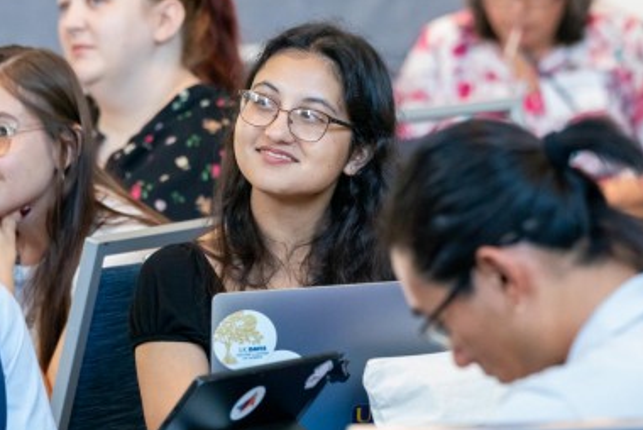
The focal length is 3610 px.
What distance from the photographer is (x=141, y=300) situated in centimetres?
645

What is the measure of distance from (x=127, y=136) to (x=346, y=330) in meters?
3.38

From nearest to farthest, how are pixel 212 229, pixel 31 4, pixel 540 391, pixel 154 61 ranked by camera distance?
pixel 540 391, pixel 212 229, pixel 154 61, pixel 31 4

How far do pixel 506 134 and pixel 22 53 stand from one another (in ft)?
12.0

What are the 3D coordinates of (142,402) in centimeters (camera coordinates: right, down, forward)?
(-32, 34, 648)

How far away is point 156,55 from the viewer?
8986mm

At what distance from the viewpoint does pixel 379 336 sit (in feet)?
18.4

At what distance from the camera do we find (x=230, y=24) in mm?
9359

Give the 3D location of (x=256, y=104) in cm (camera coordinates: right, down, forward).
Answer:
(-12, -20, 666)

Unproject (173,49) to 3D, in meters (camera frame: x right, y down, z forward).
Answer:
(-0.37, -0.41, 9.04)

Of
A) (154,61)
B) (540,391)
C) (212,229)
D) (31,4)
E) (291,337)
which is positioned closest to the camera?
(540,391)

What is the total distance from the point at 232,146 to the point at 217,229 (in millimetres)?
255

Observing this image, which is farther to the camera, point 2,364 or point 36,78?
point 36,78

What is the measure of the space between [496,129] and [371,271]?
245cm

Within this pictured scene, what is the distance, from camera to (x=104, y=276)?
6.57 metres

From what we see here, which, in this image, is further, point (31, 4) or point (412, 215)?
point (31, 4)

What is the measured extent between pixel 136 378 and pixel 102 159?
7.12 ft

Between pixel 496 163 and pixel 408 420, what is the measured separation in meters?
1.34

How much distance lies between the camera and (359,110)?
21.9ft

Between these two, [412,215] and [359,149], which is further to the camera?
[359,149]

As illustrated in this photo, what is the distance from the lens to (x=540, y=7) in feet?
30.5

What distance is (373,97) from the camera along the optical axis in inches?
262

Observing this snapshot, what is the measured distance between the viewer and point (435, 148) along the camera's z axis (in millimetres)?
4058
